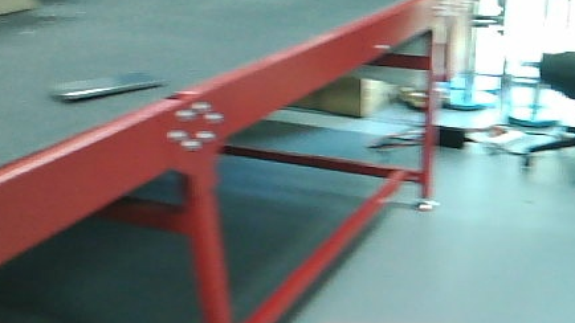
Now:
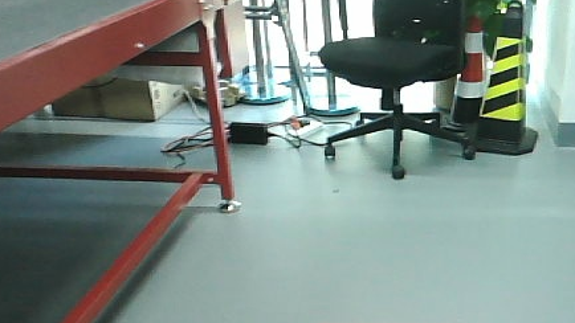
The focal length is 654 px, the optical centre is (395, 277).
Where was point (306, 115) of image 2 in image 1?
[508, 124]
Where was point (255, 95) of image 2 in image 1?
[457, 101]
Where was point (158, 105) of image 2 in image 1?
[366, 103]
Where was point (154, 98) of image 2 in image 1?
[363, 96]
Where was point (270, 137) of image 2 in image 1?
[467, 142]
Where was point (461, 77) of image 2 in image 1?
out of view
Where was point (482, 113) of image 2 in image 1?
out of view
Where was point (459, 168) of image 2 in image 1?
out of view
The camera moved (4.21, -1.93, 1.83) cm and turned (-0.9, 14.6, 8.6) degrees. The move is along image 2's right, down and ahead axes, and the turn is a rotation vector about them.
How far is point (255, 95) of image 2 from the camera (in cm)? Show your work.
Same point in image 1: (457, 101)
Lens distortion: small
Corrected for the turn = (457, 101) rotated by (0.9, -14.6, -8.6) degrees = (261, 93)
Parallax in x = 261 - 255 = 6 px, too small to triangulate
Depth by eye ≈ 374.8 cm
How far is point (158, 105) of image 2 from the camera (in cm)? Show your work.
Same point in image 1: (366, 103)
Lens distortion: small
Corrected for the turn = (366, 103) rotated by (0.9, -14.6, -8.6) degrees = (165, 102)
Parallax in x = 165 - 158 = 7 px, too small to triangulate
Depth by eye ≈ 345.4 cm
